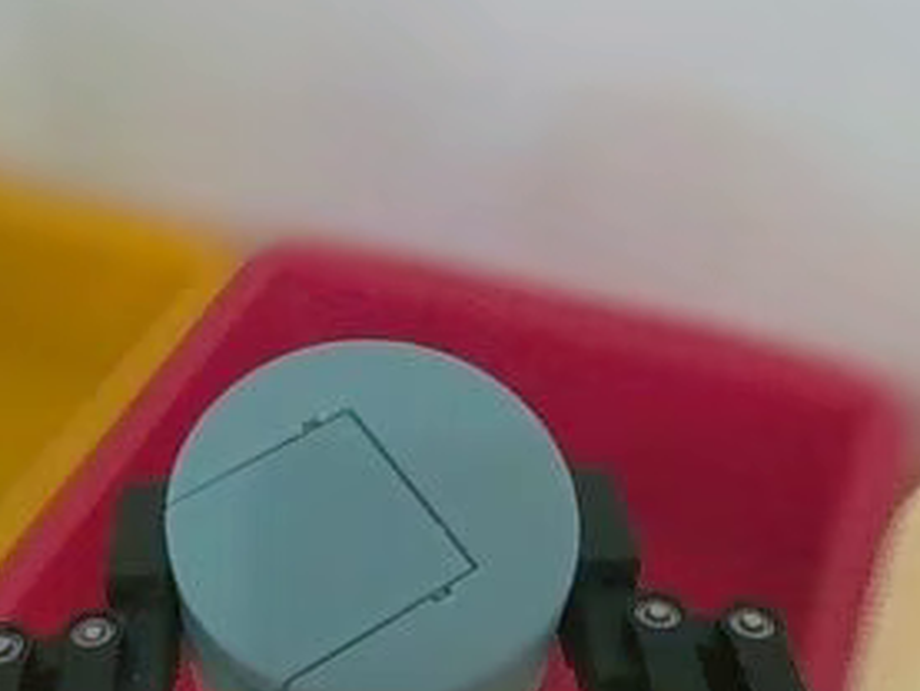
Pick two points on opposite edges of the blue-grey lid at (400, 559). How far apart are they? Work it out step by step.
Actual size ≈ 4.9 cm
Edges: (171, 559), (572, 559)
Apparent size = 572 − 171 = 401 px
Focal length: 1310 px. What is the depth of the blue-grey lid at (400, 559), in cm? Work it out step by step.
Distance = focal length × actual size ÷ apparent size = 1310 × 4.9 ÷ 401 = 16.0 cm
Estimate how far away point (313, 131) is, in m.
0.375
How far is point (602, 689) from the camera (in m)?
0.150
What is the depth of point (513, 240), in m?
0.366
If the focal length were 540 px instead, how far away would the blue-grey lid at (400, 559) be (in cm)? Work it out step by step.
Distance = focal length × actual size ÷ apparent size = 540 × 4.9 ÷ 401 = 6.6 cm
